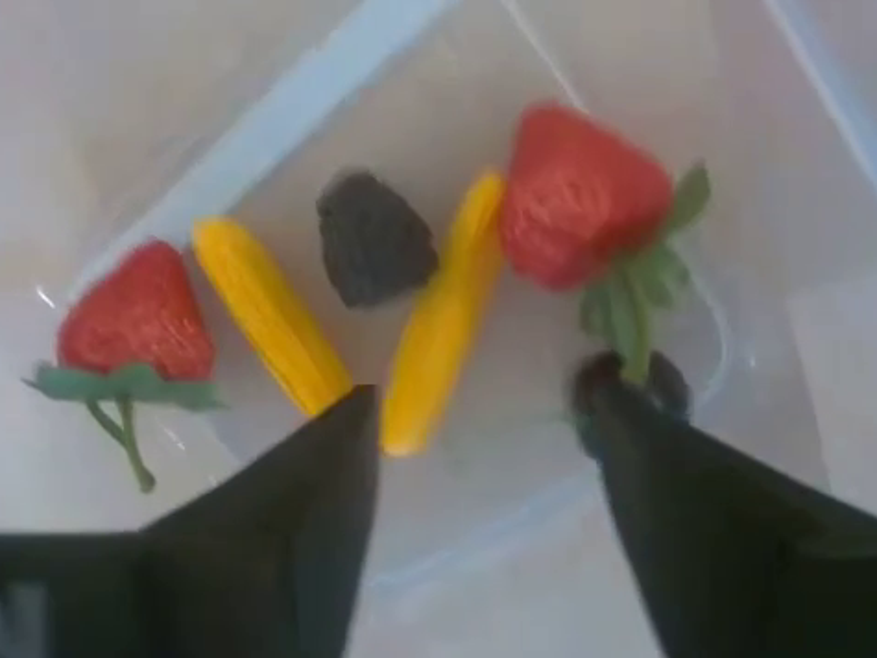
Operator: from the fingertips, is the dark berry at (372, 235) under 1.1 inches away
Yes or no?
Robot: No
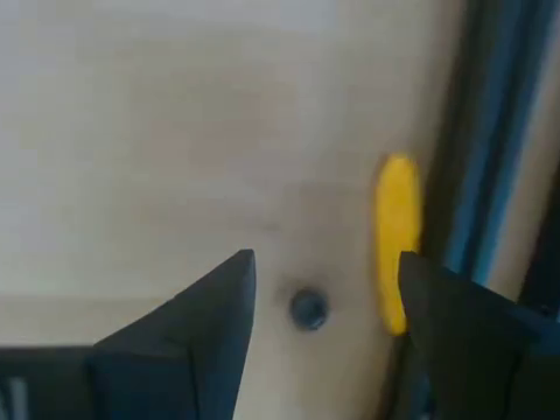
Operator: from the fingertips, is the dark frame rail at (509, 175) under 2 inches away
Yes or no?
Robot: No
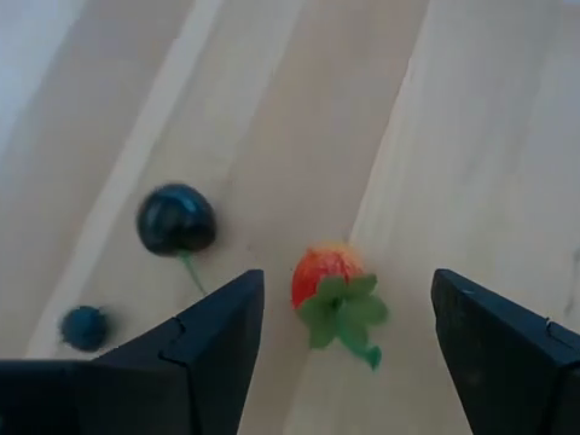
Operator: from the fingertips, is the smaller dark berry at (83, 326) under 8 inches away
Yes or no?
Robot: Yes
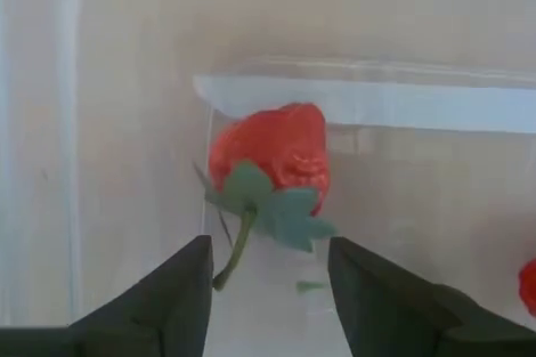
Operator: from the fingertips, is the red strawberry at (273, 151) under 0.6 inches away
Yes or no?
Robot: No
